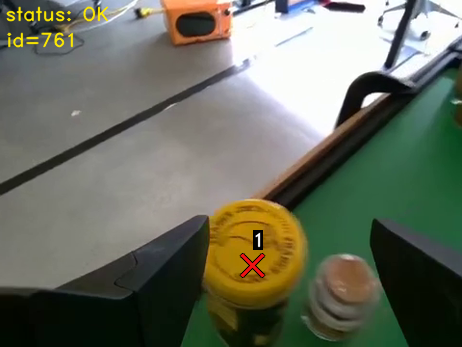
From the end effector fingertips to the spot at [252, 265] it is three centimetres.
